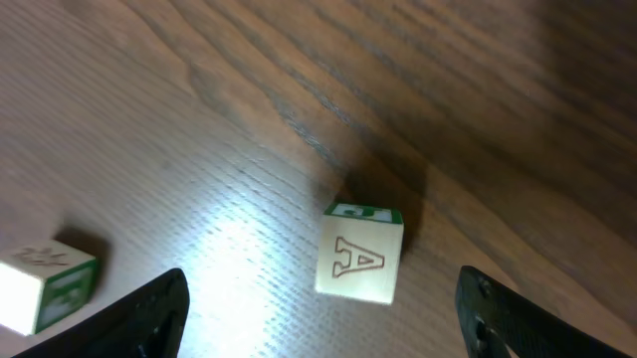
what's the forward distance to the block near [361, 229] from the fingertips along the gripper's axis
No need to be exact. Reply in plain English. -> Only counting the approach direction, the block near [361, 229] is forward of the fingertip plane by 27 mm.
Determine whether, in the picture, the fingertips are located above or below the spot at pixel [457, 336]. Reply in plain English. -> In the picture, the fingertips are above the spot at pixel [457, 336].
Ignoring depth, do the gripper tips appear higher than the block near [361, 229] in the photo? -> No.
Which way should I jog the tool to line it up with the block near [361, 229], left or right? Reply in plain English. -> For alignment with the block near [361, 229], the direction of travel is right.
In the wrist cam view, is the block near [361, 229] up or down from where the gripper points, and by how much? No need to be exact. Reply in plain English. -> In the wrist view, the vertical jog that puts the tool tip in line with the block near [361, 229] is 6 mm up.
